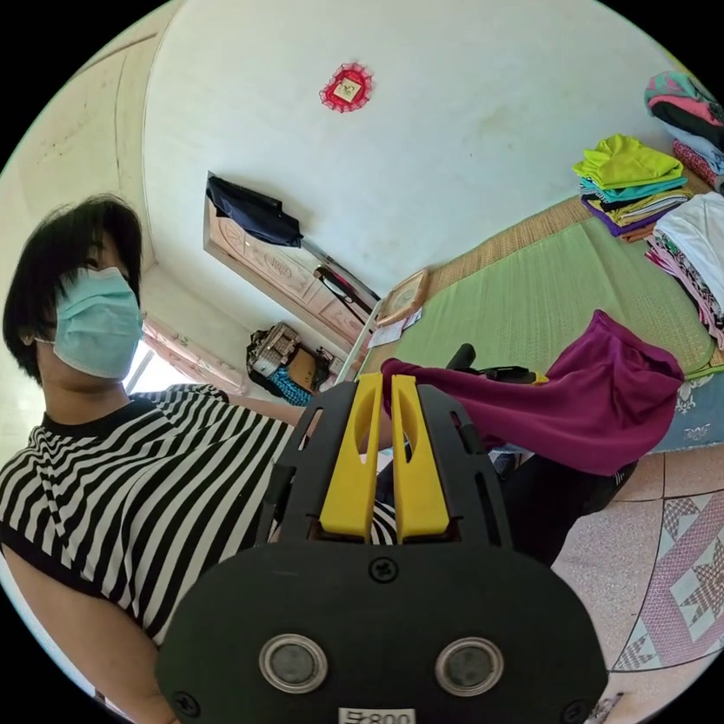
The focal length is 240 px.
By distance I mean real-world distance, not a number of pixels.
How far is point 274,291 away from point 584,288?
280.6 centimetres

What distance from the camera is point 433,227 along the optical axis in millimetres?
1333

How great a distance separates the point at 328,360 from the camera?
10.800ft

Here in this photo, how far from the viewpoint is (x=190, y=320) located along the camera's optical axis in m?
3.149

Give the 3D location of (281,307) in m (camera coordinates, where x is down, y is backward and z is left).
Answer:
(-0.649, -2.764, 0.955)

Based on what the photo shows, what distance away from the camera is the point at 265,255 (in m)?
2.184

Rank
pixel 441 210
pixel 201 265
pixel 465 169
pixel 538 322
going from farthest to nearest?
pixel 201 265 > pixel 441 210 > pixel 465 169 > pixel 538 322

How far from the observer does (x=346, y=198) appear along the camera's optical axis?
1391 millimetres

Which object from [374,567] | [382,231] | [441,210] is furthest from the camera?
[382,231]

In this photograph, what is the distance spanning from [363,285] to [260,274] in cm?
134.1

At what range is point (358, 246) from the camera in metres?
1.685

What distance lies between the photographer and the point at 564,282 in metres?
0.631

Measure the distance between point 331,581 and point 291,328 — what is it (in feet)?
10.433

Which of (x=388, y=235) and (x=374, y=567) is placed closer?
(x=374, y=567)

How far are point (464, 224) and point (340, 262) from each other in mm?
1020

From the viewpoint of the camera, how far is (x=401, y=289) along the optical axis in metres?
1.720

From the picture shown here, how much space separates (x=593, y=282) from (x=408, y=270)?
1.292 m

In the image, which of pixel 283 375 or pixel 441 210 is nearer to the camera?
pixel 441 210

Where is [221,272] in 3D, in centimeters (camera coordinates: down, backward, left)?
(-110.3, -261.5, 172.7)

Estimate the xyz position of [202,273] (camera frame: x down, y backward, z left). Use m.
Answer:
(-1.195, -2.763, 2.123)

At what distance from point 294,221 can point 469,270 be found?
4.345 ft

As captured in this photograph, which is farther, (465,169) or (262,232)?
(262,232)

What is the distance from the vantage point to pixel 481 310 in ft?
3.109
